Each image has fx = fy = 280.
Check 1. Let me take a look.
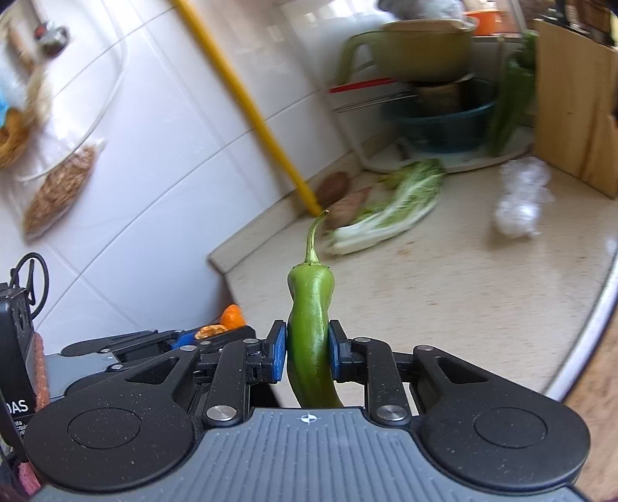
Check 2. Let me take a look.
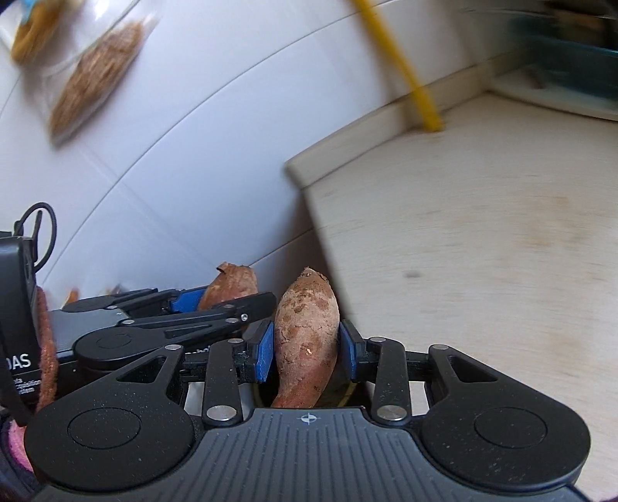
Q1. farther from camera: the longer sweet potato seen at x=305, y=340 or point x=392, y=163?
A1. Farther: point x=392, y=163

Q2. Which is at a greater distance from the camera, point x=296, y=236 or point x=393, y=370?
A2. Point x=296, y=236 is further.

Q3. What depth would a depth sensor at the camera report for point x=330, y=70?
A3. It's about 29.8 cm away.

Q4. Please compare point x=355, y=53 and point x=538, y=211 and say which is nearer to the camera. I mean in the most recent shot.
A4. I'd say point x=538, y=211.

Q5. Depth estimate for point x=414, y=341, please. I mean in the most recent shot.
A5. It's 19.4 cm away.

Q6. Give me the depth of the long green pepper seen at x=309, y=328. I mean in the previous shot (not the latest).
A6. Estimated at 12.7 cm.

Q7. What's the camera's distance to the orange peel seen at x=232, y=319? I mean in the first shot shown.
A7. Estimated at 21.5 cm.

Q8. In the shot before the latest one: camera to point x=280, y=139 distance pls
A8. Estimated at 43.4 cm.

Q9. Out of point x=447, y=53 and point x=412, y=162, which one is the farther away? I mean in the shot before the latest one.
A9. Point x=412, y=162, I'd say.

